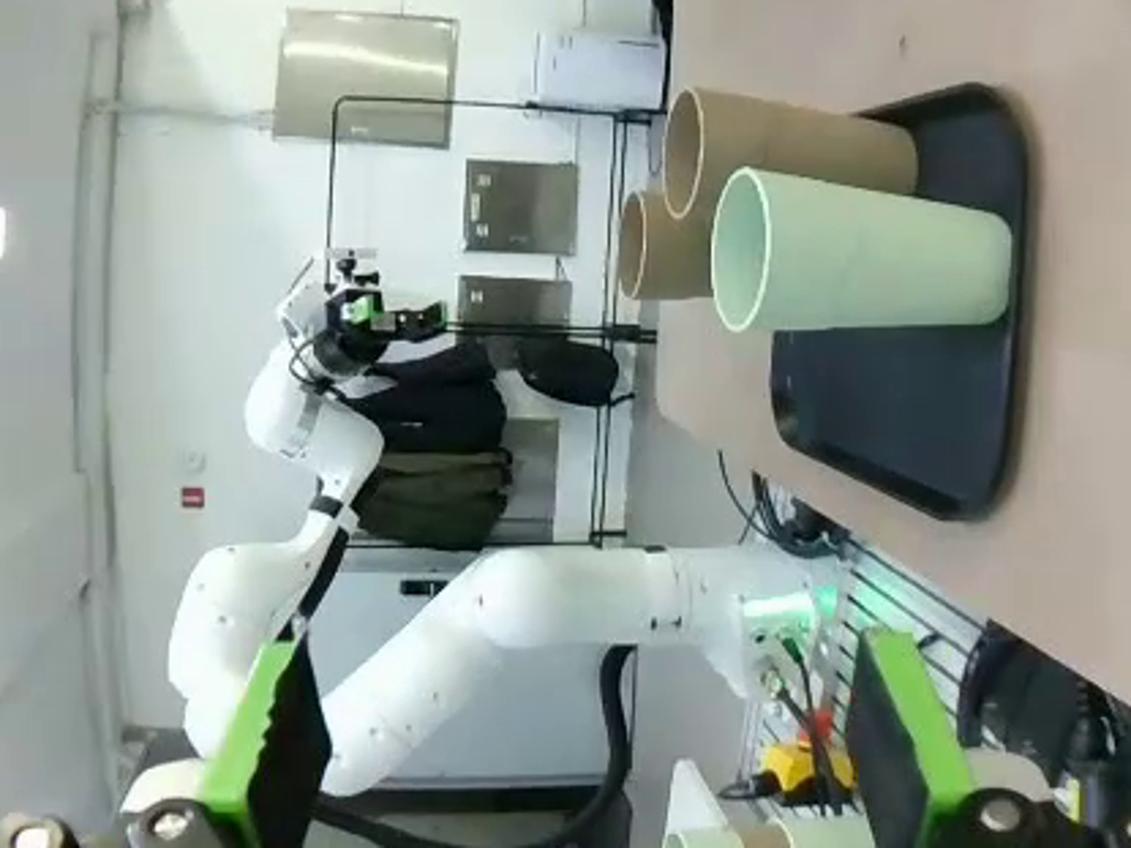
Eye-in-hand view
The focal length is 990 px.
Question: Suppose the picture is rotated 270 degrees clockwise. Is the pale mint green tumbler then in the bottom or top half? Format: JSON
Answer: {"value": "top"}

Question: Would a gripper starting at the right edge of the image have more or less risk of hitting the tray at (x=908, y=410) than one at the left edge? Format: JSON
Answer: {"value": "more"}

